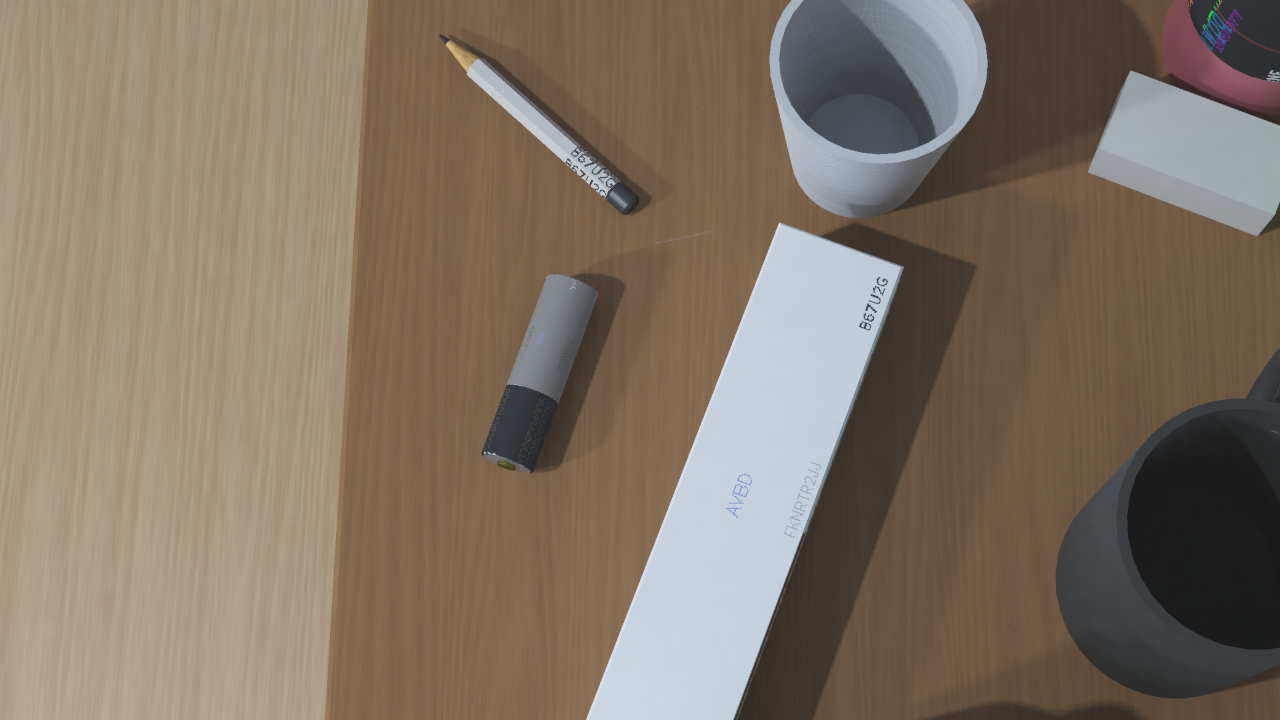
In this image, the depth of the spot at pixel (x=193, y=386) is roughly 158.3 cm.
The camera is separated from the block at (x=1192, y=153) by 70.6 cm.
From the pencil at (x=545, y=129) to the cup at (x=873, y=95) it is 11.4 cm.
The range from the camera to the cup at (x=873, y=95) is 73.4 cm.
